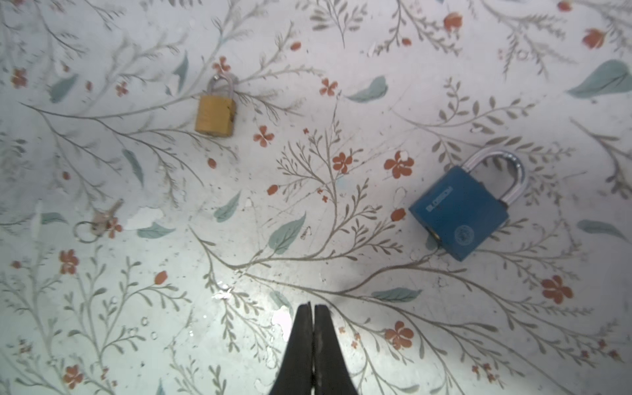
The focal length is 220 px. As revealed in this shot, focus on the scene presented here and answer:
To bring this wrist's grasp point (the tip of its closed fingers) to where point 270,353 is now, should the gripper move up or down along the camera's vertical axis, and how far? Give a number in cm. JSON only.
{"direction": "down", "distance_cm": 4.7}

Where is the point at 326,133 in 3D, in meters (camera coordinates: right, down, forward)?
(0.009, -0.037, 0.149)

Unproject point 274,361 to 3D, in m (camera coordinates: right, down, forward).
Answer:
(-0.025, 0.101, 0.141)

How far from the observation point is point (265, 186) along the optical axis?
152 mm

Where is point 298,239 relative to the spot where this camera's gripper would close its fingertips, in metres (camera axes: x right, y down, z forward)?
(-0.009, -0.021, 0.051)

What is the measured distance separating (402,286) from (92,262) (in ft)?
0.740

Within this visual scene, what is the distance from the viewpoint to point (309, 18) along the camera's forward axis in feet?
0.520

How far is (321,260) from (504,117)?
0.139 m

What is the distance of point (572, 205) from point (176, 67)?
276mm

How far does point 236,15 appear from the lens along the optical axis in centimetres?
16.8

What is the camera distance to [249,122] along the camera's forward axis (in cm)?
15.8

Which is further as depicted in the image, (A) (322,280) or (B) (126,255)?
(B) (126,255)

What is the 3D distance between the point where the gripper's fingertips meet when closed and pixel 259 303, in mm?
65

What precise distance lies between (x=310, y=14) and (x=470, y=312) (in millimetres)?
209

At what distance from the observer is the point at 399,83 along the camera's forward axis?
14.5 centimetres

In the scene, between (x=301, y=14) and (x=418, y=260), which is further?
(x=301, y=14)

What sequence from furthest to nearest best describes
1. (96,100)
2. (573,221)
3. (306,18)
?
(96,100) > (306,18) > (573,221)

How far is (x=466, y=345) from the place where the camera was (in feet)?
0.413

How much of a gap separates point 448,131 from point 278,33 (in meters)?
0.134

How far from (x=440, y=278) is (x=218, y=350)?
149 millimetres

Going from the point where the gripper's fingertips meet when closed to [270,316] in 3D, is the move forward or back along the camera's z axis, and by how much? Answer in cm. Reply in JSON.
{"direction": "forward", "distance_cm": 5.0}

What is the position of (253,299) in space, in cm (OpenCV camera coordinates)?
(-4.0, 6.7, 14.7)

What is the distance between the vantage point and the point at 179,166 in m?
0.164

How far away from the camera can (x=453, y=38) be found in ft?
0.466

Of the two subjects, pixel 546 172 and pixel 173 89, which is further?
pixel 173 89

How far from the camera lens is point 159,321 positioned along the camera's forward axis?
0.510 ft

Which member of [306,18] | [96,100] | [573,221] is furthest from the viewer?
[96,100]
